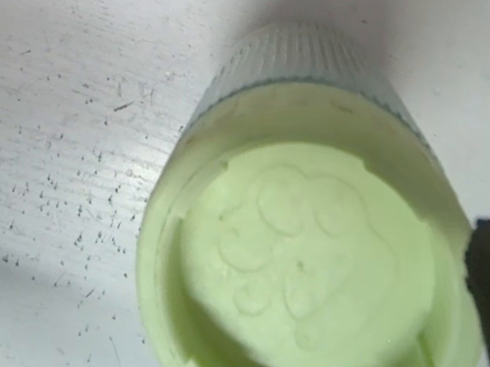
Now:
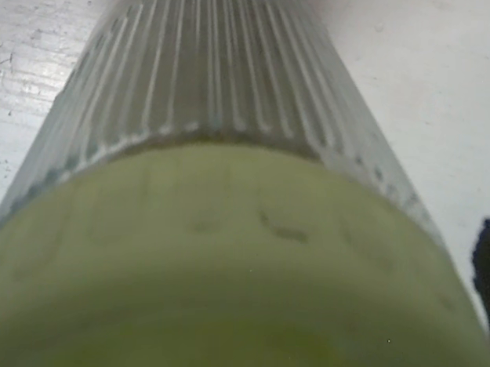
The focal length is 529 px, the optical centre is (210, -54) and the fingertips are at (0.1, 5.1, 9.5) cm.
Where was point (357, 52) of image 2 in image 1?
[420, 111]
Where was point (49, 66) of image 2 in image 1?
[178, 102]
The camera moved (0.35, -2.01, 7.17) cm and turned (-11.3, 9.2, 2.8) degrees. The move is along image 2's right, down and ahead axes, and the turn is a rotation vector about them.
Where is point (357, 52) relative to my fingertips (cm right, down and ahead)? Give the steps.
Match in image 1: (420, 111)
Lens distortion: small, but non-square pixels can throw off triangulation
Depth ≈ 19.8 cm
Right of the camera ≈ 5.5 cm
Down from the camera ≈ 3.7 cm
Offset = (right, down, depth) − fingertips = (5.5, 3.7, 19.8) − (0.1, 5.1, 9.5) = (5.4, -1.4, 10.3) cm
Between the fingers? no
